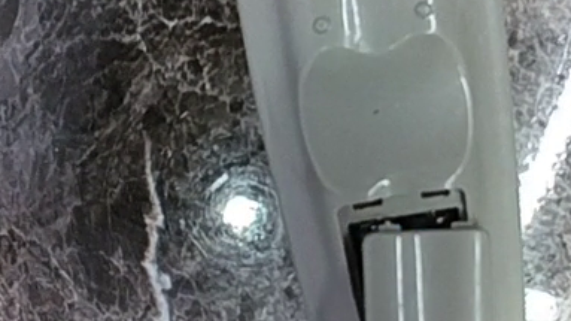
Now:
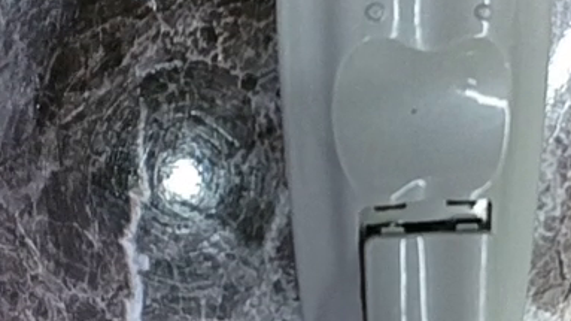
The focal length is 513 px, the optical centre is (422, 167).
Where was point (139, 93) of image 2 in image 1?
[141, 127]
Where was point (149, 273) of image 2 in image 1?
[172, 291]
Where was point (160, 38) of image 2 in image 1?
[153, 75]
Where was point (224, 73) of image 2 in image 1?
[213, 100]
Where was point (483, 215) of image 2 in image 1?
[459, 204]
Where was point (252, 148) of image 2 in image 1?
[248, 165]
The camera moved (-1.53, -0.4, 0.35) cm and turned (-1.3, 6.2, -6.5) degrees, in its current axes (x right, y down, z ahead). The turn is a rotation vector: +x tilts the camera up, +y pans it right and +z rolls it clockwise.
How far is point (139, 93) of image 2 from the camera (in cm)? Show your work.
Match in image 1: (141, 127)
Lens distortion: too large to triangulate
Estimated depth ~ 9.4 cm
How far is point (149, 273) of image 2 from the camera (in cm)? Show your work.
Match in image 1: (172, 291)
Lens distortion: too large to triangulate
Estimated depth ~ 10.8 cm
